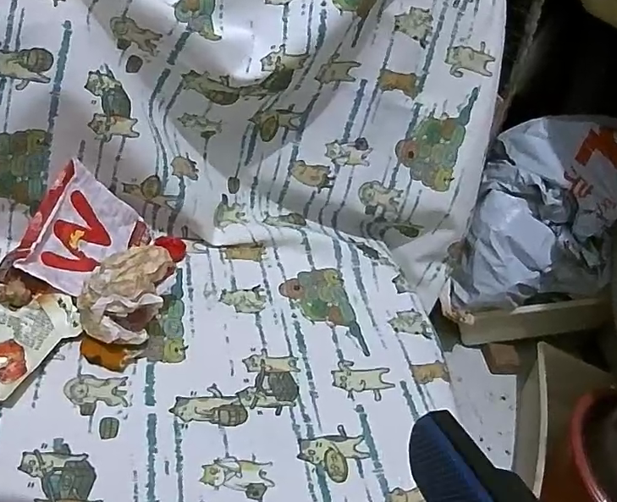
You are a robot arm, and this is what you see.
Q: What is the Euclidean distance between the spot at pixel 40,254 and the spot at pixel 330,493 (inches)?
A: About 10.8 inches, straight-line.
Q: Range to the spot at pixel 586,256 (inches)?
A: The camera is 22.3 inches from the spot at pixel 586,256.
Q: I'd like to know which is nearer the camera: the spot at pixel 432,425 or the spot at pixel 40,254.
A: Should be the spot at pixel 432,425.
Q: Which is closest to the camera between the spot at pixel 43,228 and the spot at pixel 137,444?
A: The spot at pixel 137,444 is nearer the lens.
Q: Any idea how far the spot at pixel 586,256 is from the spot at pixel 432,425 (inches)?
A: Straight line: 22.1 inches.
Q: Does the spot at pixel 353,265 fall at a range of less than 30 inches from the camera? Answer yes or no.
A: yes
